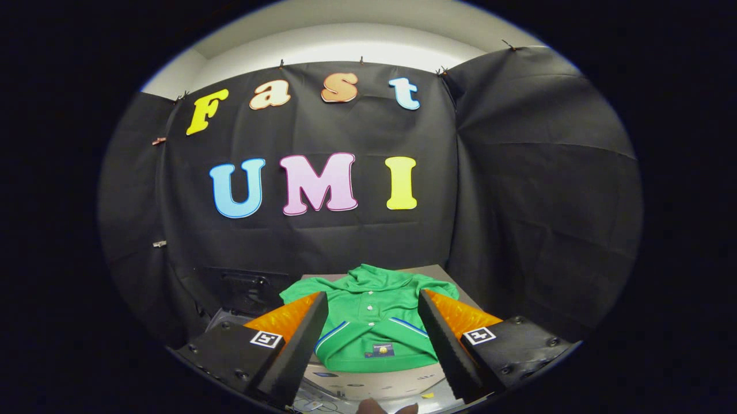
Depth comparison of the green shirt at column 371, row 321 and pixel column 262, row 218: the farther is pixel column 262, row 218.
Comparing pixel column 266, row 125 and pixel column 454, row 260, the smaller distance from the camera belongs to pixel column 266, row 125.
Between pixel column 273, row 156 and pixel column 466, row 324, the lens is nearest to pixel column 466, row 324.
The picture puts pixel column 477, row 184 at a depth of 0.855 metres.
